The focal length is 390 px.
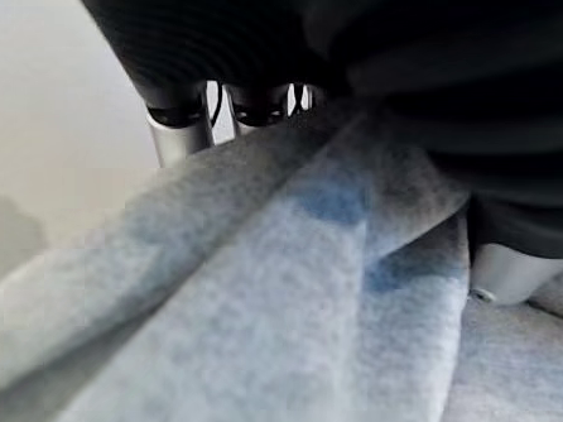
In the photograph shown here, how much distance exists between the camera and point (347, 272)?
86mm

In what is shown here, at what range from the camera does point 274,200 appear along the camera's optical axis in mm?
89

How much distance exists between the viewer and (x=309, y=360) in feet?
0.253

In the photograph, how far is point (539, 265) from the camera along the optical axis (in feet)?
0.297

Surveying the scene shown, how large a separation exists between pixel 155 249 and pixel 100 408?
31mm

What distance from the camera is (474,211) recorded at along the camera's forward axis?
0.100m

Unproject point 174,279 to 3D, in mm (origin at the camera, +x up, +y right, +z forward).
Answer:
(-14, -22, 82)

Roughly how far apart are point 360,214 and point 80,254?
6.0 centimetres

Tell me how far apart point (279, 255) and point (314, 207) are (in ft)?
0.047

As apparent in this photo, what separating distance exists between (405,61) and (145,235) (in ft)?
0.192

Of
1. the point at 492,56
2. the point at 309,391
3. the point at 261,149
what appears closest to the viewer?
the point at 492,56

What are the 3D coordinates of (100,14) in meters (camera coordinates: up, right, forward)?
(0.036, -0.033, 0.078)

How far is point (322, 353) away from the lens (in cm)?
7.8

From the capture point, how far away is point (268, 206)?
0.088 m

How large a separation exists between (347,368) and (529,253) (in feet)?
0.164

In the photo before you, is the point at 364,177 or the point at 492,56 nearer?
the point at 492,56

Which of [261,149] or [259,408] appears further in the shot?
[261,149]

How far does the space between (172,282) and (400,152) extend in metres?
0.062

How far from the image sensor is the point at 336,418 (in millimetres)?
77

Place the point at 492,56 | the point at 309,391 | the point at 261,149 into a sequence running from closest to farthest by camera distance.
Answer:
1. the point at 492,56
2. the point at 309,391
3. the point at 261,149

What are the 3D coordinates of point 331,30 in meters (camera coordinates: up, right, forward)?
(0.028, 0.008, 0.066)

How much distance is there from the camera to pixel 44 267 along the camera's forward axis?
0.264 ft
